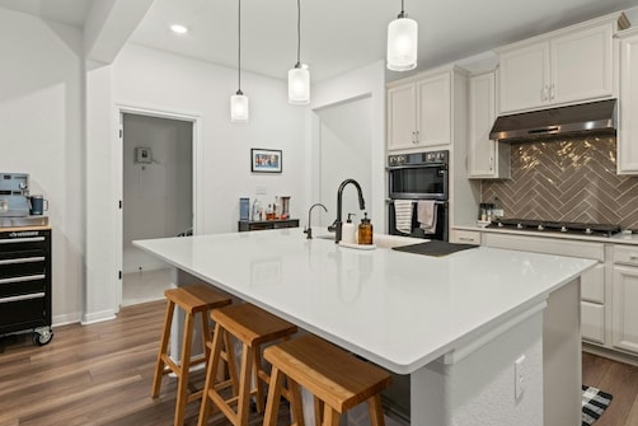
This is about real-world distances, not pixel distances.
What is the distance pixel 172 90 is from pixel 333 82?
6.41ft

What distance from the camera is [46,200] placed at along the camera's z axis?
3.35 metres

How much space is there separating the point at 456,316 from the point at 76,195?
367 cm

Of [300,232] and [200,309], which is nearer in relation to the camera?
[200,309]

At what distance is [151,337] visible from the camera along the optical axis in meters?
3.14

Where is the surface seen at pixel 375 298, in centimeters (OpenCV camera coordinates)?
(17, 25, 108)

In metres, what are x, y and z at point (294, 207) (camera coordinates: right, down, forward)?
(-0.33, -0.08, 5.15)

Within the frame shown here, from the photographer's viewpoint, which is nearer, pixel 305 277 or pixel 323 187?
pixel 305 277

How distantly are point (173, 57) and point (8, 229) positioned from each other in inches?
88.4

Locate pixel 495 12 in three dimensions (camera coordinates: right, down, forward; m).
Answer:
(1.44, -1.65, 2.92)

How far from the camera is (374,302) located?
105 centimetres

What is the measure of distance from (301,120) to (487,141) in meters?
2.58

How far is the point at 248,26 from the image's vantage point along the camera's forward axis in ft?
11.0

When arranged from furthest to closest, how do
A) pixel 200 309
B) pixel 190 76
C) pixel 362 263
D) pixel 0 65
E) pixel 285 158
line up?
pixel 285 158, pixel 190 76, pixel 0 65, pixel 200 309, pixel 362 263

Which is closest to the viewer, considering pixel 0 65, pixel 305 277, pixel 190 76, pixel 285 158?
pixel 305 277

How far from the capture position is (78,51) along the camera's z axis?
347 centimetres

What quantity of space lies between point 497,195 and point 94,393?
12.0 ft

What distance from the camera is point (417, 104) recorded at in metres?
3.82

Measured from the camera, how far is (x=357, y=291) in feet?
3.80

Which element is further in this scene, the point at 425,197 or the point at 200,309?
the point at 425,197

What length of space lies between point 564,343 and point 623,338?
1526 millimetres

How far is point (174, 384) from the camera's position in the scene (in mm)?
2376

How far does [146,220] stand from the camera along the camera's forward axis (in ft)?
18.8
